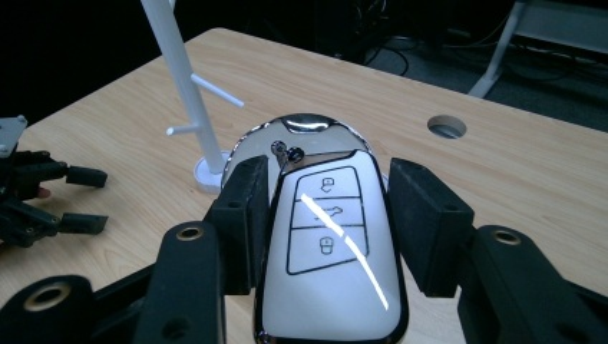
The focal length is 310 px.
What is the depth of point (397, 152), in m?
0.39
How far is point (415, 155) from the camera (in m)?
0.38
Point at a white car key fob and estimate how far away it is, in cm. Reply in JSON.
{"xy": [331, 298], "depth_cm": 7.0}
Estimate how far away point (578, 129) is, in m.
0.39
